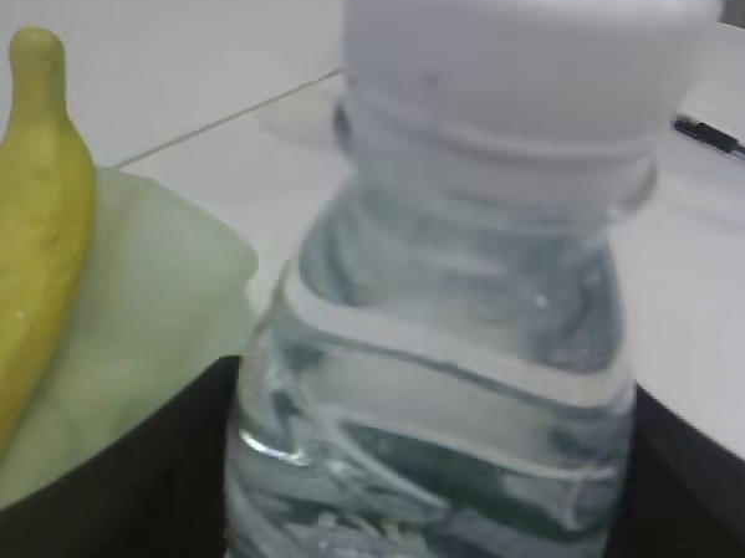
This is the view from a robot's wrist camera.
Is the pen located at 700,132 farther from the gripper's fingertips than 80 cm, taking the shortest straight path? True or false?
false
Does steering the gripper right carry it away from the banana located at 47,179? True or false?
true
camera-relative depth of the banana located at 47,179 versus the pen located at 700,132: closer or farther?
closer
